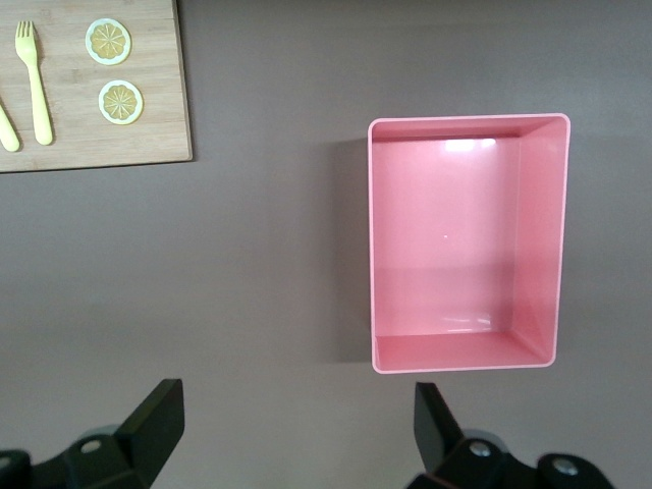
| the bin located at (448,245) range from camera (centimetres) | 58.9 |
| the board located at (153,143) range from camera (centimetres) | 55.0 |
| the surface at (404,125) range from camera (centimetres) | 49.5 |
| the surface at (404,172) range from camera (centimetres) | 57.0 |
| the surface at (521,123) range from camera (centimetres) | 50.3 |
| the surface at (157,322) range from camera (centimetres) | 60.2 |
